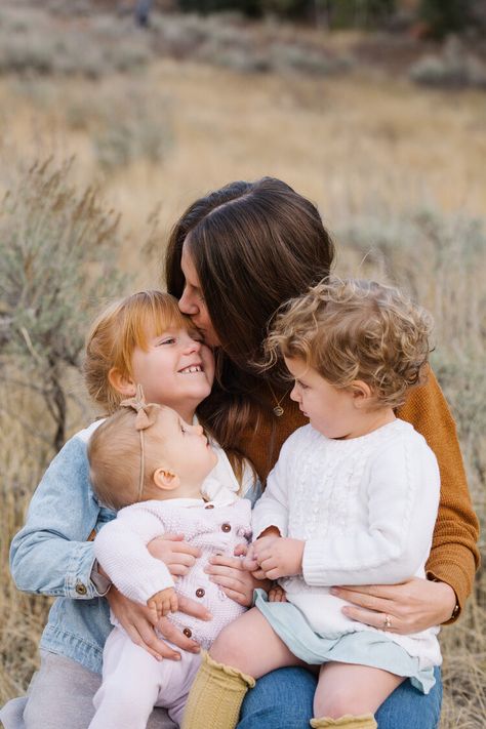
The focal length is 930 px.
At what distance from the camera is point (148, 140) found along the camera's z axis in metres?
12.1

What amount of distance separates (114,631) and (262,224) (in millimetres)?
1107

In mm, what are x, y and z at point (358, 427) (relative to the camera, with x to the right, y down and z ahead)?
(281, 152, 2268)

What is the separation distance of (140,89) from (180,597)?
15220 mm

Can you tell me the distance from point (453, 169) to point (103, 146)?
5142mm

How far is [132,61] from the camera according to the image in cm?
2095

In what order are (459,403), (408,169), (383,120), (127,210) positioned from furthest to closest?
1. (383,120)
2. (408,169)
3. (127,210)
4. (459,403)

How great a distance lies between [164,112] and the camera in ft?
49.8

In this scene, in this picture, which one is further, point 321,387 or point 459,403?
point 459,403

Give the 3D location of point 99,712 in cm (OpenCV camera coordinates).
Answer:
(-32, 77, 206)

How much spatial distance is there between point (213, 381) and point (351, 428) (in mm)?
552

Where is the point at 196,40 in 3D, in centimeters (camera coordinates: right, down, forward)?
(-138, -959, 2753)

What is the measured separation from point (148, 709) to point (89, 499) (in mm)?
558

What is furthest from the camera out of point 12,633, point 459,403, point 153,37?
point 153,37

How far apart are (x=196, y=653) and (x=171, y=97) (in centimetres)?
1613

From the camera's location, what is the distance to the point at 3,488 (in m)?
3.84

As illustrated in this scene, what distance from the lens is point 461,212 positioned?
23.4ft

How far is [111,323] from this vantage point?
2.51 metres

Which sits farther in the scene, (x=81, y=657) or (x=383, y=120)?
(x=383, y=120)

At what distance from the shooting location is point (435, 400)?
2521 millimetres

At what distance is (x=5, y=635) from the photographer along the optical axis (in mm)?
3387

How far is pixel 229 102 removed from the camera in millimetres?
18859

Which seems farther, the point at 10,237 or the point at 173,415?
the point at 10,237
